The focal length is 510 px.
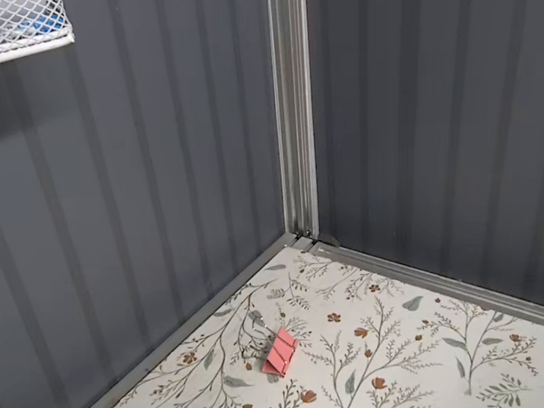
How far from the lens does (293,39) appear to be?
694 mm

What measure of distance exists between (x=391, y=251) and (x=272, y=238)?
18.4cm

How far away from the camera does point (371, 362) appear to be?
53.7 cm

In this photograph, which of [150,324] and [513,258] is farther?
[513,258]

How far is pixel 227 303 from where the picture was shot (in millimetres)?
645

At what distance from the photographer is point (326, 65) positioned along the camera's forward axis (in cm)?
70.6

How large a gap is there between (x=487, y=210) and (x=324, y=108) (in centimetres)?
25.8

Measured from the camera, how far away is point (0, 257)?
44.5 centimetres

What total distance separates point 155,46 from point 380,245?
0.421 metres

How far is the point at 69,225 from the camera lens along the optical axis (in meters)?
0.496

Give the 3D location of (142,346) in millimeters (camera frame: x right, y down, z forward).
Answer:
(-152, 159, 604)

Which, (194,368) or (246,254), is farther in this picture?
(246,254)

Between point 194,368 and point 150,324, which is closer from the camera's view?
point 194,368

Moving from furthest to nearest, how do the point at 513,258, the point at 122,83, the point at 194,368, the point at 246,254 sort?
the point at 246,254, the point at 513,258, the point at 194,368, the point at 122,83

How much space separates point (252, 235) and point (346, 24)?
0.299 m

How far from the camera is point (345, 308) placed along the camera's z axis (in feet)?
2.012

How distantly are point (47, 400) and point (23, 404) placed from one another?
0.025 m

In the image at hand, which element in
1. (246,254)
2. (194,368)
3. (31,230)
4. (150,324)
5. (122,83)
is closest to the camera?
(31,230)

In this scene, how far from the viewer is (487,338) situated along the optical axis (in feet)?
1.795

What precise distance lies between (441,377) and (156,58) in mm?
428

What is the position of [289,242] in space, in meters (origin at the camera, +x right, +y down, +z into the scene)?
(0.030, 0.058, 0.790)

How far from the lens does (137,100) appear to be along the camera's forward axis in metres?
0.536

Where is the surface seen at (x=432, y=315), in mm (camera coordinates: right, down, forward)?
(190, 124, 587)
